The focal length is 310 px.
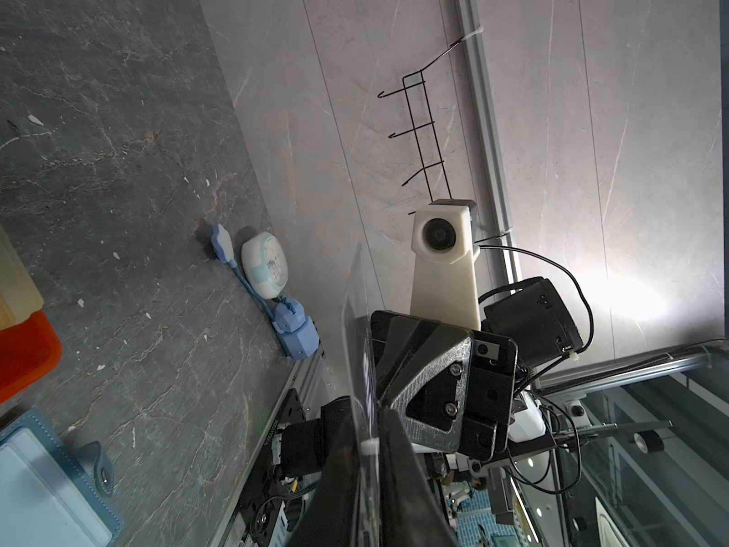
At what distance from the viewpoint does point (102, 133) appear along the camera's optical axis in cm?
28.3

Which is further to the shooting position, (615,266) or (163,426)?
(615,266)

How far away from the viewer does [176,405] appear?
302 mm

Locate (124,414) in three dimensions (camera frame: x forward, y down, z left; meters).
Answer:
(0.252, 0.103, 0.189)

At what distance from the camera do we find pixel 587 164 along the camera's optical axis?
24.16 inches

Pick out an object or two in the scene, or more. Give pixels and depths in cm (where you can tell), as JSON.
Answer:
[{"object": "blue toy", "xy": [290, 326], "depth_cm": 51.2}, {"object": "card", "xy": [355, 332]}]

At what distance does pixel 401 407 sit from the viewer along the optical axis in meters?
0.140

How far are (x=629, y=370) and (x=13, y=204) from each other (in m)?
1.023

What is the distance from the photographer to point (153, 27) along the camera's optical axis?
389 millimetres

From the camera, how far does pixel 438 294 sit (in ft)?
0.670

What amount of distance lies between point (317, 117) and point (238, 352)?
1.513ft

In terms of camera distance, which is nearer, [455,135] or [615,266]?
[455,135]

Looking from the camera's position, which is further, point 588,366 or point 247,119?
point 588,366

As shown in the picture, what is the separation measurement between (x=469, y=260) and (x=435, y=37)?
0.577 meters

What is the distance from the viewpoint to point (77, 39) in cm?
27.8

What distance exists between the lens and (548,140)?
1.985 ft

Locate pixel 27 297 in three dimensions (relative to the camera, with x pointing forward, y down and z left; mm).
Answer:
(165, 12, 175)
